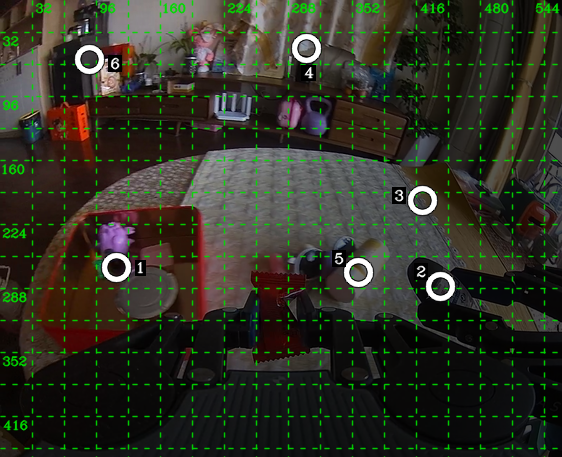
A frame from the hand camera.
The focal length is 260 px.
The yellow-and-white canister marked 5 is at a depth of thirty-one centimetres.
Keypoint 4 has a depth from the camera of one hundred forty-four centimetres.
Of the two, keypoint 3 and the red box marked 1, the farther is keypoint 3.
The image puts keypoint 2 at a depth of thirteen centimetres.
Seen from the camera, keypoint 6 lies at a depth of one hundred thirty-six centimetres.
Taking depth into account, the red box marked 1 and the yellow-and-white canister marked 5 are thirty-two centimetres apart.
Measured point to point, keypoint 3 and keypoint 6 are two hundred forty-five centimetres apart.
